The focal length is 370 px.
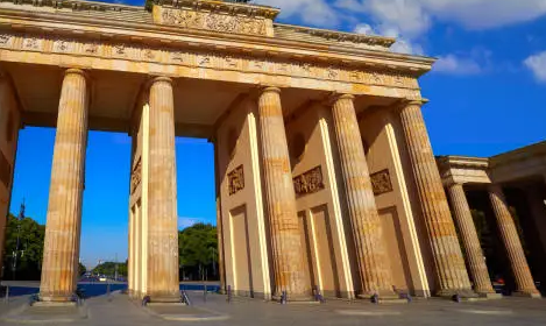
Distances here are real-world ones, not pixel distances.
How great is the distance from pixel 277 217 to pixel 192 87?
742cm

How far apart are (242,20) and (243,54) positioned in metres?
2.35

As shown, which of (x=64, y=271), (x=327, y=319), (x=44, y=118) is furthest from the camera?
(x=44, y=118)

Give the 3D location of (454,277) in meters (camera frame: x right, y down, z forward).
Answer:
(8.07, 5.08, 17.64)

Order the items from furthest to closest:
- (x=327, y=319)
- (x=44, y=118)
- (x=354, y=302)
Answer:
1. (x=44, y=118)
2. (x=354, y=302)
3. (x=327, y=319)

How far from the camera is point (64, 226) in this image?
42.9 feet

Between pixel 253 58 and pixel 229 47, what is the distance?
4.38ft

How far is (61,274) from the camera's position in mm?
12530

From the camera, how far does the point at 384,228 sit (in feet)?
67.9

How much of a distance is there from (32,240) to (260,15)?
52985 millimetres

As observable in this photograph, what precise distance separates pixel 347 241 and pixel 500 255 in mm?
14846

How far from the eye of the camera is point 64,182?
13.5 meters

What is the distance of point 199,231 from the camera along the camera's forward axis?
235 feet

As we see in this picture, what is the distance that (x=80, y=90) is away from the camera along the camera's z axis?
1494 centimetres

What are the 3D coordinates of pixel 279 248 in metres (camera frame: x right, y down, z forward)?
(0.26, 3.52, 15.77)

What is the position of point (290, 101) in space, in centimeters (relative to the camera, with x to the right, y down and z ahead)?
(94, -339, 2061)

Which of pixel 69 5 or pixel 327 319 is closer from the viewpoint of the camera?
pixel 327 319

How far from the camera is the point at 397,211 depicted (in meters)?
19.9

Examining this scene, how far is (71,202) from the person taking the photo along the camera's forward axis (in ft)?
44.1

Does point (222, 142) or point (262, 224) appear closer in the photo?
point (262, 224)

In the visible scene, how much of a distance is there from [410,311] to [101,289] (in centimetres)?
2612

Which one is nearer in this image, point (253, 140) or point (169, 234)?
point (169, 234)

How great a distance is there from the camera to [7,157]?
1754 cm
